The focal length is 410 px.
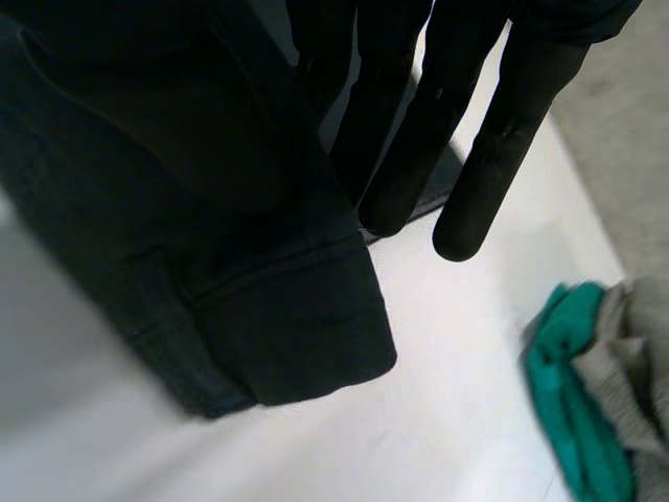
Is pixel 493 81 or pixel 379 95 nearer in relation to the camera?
pixel 379 95

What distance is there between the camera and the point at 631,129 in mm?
590

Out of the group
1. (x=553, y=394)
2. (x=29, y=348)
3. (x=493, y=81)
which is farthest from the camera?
(x=493, y=81)

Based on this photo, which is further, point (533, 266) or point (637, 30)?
point (637, 30)

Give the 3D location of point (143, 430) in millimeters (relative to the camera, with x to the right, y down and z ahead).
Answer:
(-79, 77, 172)

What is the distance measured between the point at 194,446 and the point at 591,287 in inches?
17.24

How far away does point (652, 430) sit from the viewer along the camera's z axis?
0.956ft

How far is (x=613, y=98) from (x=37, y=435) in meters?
0.740

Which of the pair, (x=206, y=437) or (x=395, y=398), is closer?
(x=206, y=437)

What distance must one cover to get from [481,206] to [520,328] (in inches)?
11.76

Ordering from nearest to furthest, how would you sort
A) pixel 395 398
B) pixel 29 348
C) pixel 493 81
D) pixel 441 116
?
pixel 441 116 → pixel 29 348 → pixel 395 398 → pixel 493 81

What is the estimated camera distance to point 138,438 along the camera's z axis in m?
0.170

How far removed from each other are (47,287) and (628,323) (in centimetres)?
43.1

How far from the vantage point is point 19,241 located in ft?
0.538

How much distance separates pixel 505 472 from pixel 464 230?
262mm

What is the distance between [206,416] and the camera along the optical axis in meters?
0.188

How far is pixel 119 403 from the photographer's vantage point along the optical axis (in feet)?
0.556

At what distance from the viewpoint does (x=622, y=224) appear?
2.071 feet

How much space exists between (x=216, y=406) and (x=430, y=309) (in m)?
0.175

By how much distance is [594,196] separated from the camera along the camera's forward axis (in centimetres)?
64.5

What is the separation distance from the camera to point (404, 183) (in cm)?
13.1

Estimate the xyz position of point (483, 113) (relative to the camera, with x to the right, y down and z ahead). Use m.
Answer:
(0.175, -0.154, 0.471)

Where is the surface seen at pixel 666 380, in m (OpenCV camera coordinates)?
(0.233, 0.092, 0.283)
